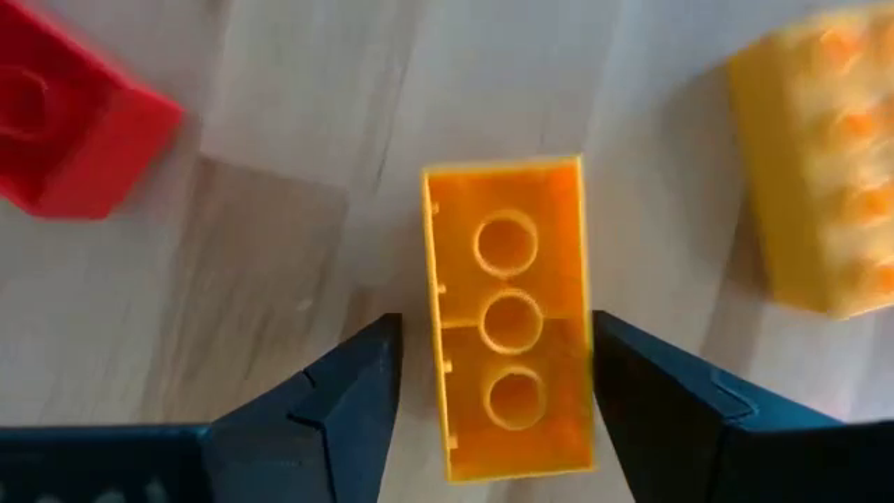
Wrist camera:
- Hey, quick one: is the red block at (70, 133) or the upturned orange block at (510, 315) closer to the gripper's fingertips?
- the upturned orange block
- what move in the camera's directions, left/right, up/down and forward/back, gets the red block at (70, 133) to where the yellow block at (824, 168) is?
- 6.0 in to the right; 0.2 in down; 0.4 in forward
